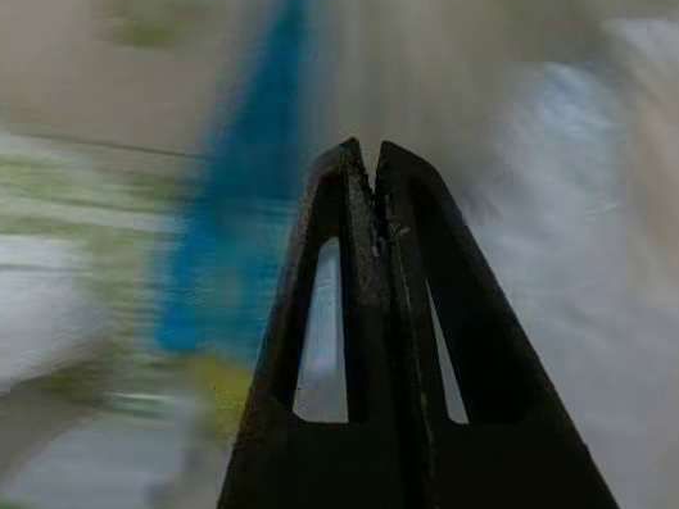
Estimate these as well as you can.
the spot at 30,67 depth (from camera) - 179 mm
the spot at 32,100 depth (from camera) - 179 mm
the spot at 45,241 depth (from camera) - 178 mm
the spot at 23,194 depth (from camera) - 179 mm
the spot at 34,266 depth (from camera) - 178 mm
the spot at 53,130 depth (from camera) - 178 mm
